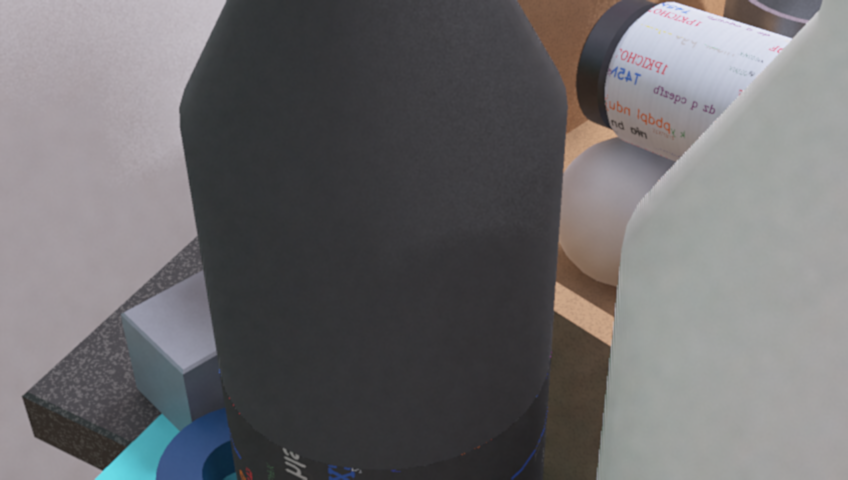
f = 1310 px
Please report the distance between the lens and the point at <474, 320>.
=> 291 mm
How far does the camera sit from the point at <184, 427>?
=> 507 mm
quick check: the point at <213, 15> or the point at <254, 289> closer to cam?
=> the point at <254, 289>
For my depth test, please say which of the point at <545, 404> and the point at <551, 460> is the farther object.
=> the point at <551, 460>
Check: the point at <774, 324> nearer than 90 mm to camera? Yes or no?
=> no
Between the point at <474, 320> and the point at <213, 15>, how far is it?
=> 795 mm
